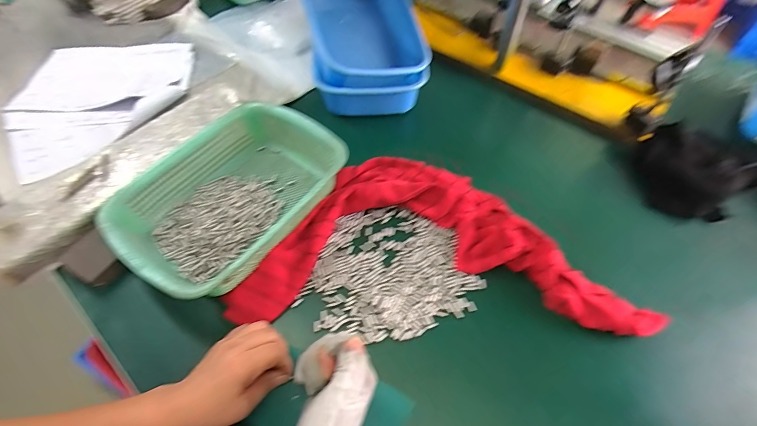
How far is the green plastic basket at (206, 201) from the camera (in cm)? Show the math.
Edge pixels: (140, 277), (305, 114)
True size ≈ 32.9 cm
Size in pixels = sqrt((305 - 140)^2 + (277 - 114)^2) = 232 px
Focal length ≈ 360 px
Depth = focal length * true size / size in pixels = 360 * 32.9 / 232 = 51.1 cm
